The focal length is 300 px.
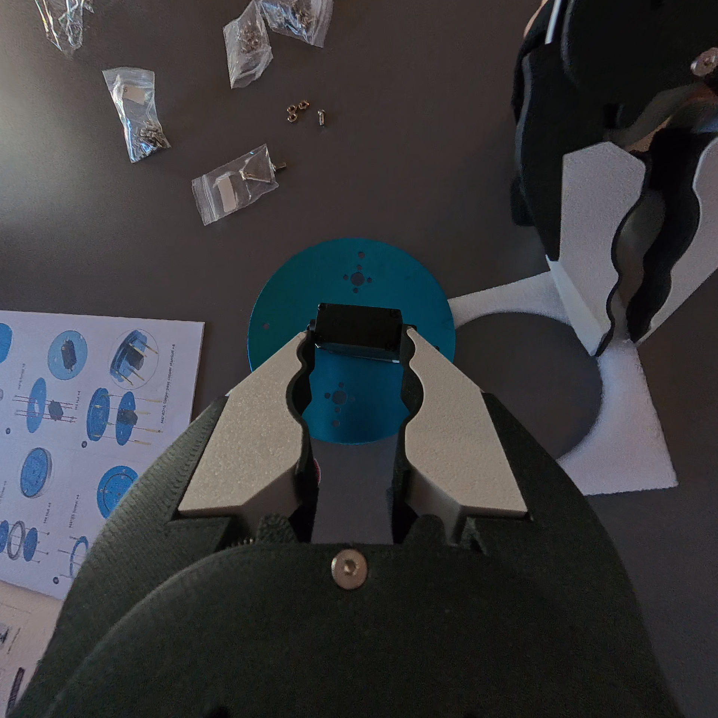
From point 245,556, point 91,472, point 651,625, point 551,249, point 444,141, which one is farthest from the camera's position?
point 91,472

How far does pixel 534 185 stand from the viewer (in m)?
0.12

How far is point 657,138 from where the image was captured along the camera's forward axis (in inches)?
4.83

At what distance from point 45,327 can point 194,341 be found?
14.5 centimetres

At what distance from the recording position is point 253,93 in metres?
0.23

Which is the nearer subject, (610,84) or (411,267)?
(610,84)

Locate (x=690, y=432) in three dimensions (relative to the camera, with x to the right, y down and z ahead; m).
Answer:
(0.169, 0.038, 0.153)

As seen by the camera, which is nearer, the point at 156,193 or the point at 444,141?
the point at 444,141

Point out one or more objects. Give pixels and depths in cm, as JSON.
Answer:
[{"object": "foam", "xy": [505, 303], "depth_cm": 17.6}, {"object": "round blue metal disc", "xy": [349, 272], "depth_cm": 17.8}, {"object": "printed instruction sheet", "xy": [97, 427], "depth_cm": 22.9}, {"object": "small black servo block", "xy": [357, 324], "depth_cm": 14.0}, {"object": "screw", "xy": [321, 116], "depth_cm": 21.4}]

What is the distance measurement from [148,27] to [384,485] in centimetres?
42.4

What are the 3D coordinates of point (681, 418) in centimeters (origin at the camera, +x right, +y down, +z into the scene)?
(16.5, 3.1, 15.5)

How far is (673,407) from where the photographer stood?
0.511 ft

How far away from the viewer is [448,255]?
0.617 feet

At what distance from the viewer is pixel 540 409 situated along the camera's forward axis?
0.17 metres

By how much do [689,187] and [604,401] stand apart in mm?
101

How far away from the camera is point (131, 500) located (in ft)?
0.21

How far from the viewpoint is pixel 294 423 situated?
0.273ft

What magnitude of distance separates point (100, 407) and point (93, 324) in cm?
6.6
